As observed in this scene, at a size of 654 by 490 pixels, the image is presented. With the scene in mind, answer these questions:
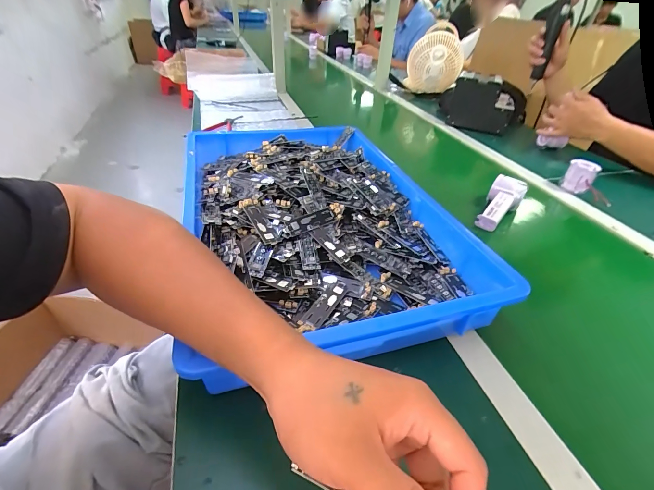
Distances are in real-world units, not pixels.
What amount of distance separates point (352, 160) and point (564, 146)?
0.697 metres

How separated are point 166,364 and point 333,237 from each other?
0.939 feet

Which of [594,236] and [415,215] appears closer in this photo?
[415,215]

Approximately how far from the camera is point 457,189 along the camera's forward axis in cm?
141.0

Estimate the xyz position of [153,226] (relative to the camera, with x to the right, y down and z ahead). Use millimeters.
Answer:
(-154, -17, 286)

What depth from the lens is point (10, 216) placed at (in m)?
0.240

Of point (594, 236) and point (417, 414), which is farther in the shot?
point (594, 236)

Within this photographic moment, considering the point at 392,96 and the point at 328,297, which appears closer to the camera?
the point at 328,297

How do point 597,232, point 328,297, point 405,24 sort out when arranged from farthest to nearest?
point 405,24
point 597,232
point 328,297

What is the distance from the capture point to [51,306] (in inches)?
36.46

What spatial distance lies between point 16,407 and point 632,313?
194.7cm

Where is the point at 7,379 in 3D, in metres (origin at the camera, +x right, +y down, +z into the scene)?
(-0.861, 0.363, 0.872)

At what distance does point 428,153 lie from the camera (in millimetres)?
1411

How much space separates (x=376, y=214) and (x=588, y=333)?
4.201 feet

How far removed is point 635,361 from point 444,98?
1.210 meters

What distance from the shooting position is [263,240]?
0.427 meters

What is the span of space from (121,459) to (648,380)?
165.0 centimetres

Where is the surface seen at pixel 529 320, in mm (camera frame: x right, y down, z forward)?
(878, 327, 1403)

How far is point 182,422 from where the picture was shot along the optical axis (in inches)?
11.52

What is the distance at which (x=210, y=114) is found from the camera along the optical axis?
1.119m

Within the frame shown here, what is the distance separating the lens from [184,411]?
0.979 ft

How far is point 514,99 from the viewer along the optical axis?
101.7cm

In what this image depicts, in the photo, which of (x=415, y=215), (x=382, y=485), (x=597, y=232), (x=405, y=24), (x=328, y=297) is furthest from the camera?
(x=405, y=24)
